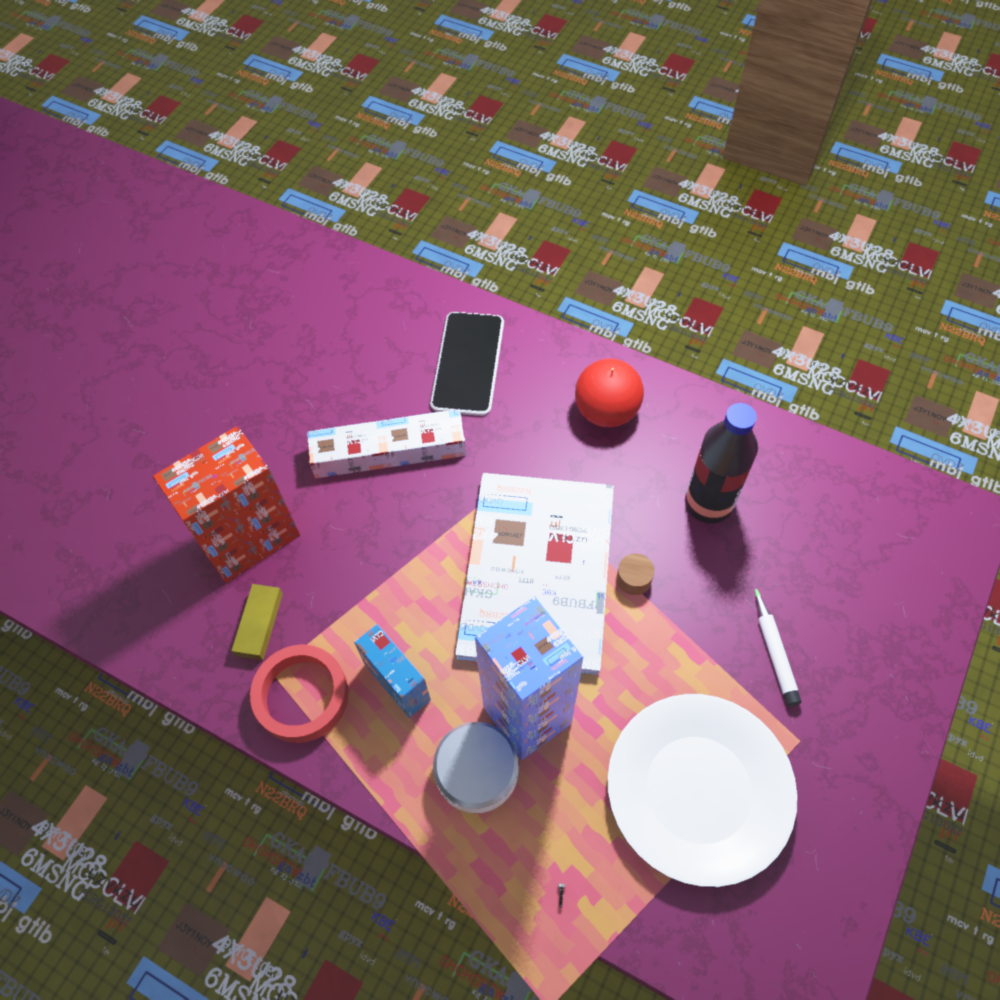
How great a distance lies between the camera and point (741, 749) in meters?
0.95

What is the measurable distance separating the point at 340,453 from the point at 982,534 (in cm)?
75.1

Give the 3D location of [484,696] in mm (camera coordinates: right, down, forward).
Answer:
(-16, 198, 934)

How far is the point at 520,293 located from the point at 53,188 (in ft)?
3.43

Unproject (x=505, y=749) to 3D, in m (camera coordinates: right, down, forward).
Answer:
(0.005, 0.249, 0.926)

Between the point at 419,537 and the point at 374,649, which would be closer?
the point at 374,649

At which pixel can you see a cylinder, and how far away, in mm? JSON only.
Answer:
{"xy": [635, 574], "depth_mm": 1025}

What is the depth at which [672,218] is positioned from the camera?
2240 mm

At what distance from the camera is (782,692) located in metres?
0.98

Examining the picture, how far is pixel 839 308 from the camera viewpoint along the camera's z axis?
209.8 centimetres

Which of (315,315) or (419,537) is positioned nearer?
(419,537)

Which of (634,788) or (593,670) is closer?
(634,788)

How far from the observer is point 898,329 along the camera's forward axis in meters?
2.07

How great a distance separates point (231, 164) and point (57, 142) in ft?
3.26

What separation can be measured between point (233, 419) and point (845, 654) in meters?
0.78

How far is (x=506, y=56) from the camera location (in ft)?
8.34

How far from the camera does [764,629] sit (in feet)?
3.30

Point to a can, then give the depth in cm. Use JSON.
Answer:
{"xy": [476, 767], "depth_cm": 91.9}

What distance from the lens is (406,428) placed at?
111.1 cm
